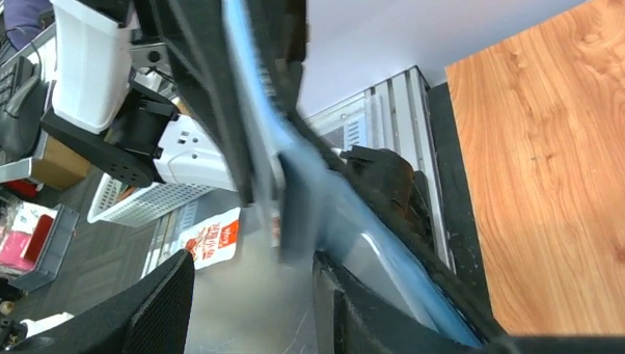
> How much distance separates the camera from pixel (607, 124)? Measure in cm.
48.7 cm or so.
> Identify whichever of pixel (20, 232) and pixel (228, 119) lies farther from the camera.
The farther one is pixel (20, 232).
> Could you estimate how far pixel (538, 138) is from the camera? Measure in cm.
52.3 cm or so.
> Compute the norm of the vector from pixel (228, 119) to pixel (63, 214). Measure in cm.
approx 382.4 cm
